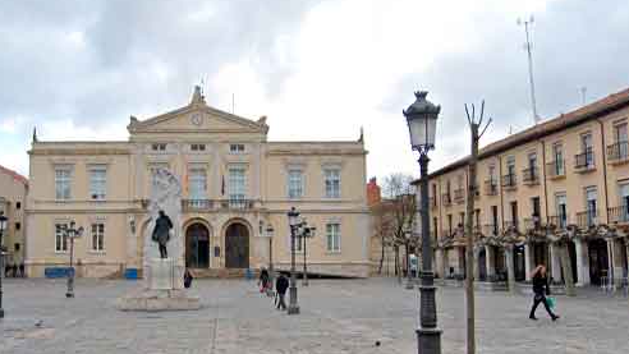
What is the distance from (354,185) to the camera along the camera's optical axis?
5614cm

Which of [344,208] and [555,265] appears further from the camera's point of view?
[344,208]

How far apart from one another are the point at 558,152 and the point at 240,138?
2642 centimetres

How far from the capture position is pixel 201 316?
18082 millimetres

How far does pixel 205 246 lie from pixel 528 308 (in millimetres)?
35046

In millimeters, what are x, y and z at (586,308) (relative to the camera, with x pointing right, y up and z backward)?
(8764, -4584, -22375)

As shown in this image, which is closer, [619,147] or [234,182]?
[619,147]

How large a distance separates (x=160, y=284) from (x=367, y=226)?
3511 cm

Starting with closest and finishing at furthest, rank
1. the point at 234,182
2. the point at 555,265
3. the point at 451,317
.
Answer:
the point at 451,317 → the point at 555,265 → the point at 234,182

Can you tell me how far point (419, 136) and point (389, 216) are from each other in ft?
192

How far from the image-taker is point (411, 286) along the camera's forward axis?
122 feet

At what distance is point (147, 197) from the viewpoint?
51.3m

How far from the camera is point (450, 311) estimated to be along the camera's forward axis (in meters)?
21.2

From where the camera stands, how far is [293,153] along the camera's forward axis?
5576cm

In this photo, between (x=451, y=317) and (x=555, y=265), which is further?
(x=555, y=265)

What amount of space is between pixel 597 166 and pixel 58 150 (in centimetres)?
4077

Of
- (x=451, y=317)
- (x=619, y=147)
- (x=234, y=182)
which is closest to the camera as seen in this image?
(x=451, y=317)

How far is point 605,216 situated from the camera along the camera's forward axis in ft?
111

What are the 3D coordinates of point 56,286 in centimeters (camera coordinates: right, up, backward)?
(-1748, -737, -3753)

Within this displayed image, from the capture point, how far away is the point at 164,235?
2197cm

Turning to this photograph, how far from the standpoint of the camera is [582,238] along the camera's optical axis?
114 ft

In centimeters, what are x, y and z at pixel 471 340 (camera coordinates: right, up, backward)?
(92, -104, -397)

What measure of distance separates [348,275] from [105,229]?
71.6 ft
